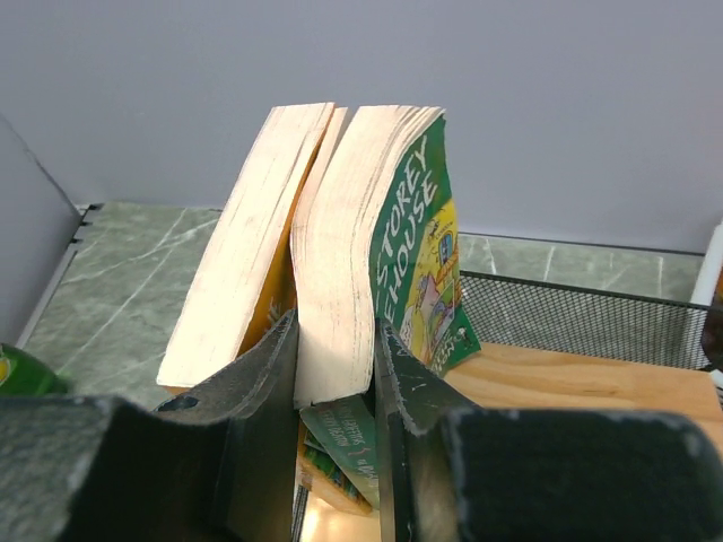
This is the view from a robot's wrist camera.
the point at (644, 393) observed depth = 0.32 m
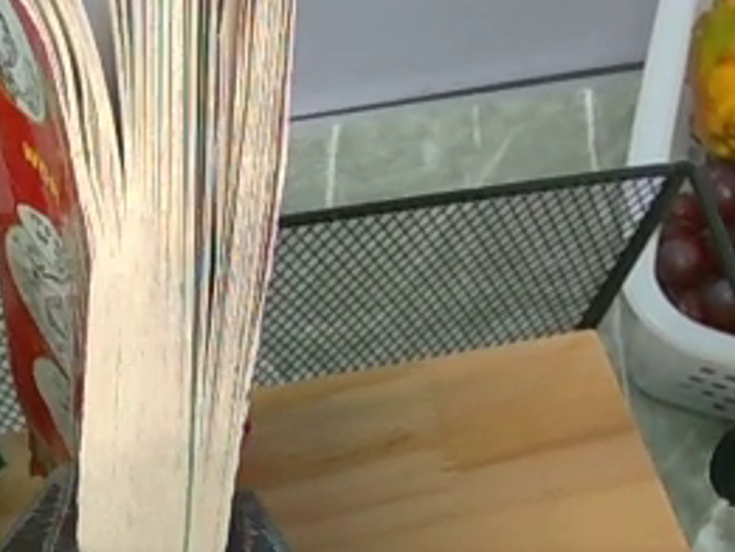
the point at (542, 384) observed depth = 0.36 m
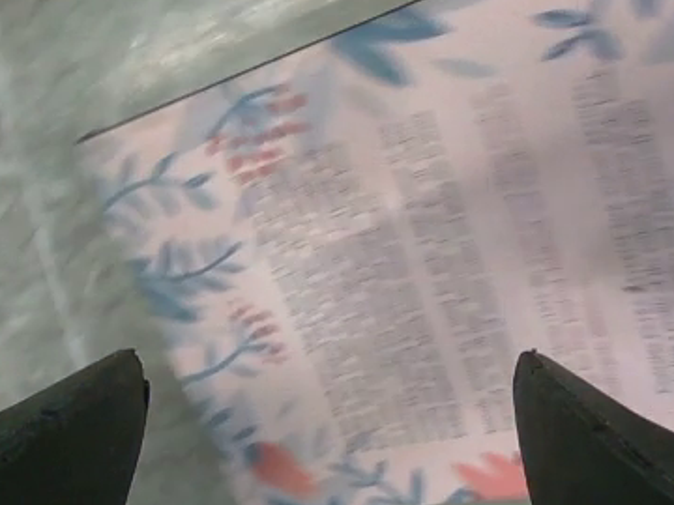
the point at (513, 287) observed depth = 0.17 m
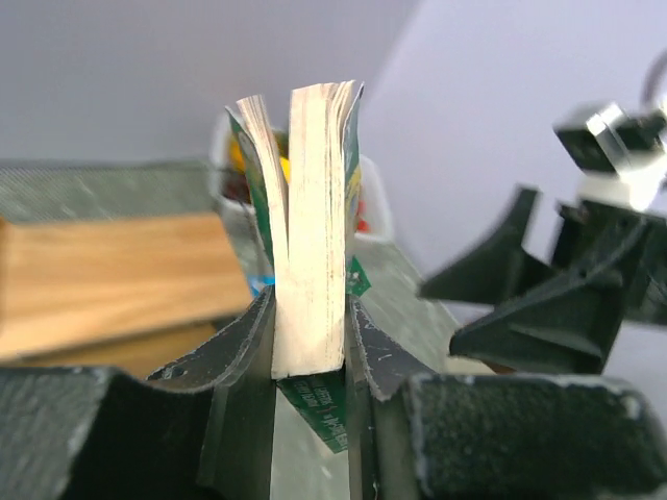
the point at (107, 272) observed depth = 0.44 m
